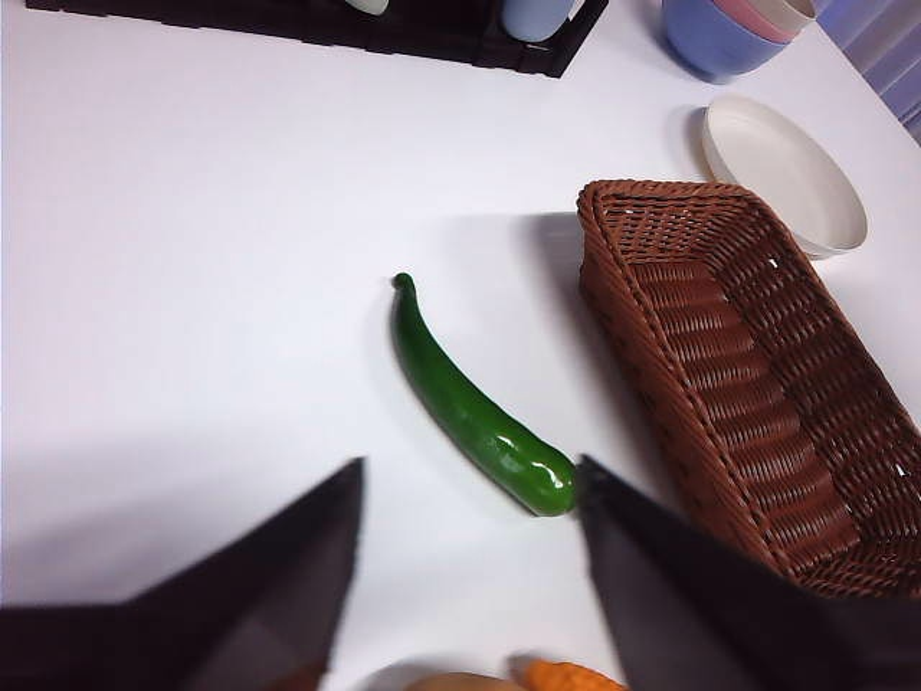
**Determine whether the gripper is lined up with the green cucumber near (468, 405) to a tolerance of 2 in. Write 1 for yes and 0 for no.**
0

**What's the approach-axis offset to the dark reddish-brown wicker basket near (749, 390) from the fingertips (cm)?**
Roughly 29.2 cm.

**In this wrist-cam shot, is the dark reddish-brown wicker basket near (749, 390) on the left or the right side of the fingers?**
right

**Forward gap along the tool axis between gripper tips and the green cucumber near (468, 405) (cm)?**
Around 18.2 cm forward.

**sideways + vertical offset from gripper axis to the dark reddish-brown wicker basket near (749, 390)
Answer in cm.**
Move 18.9 cm right and 11.3 cm down.

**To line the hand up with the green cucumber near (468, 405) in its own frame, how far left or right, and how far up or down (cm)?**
You'd move 0.1 cm left and 7.1 cm down.

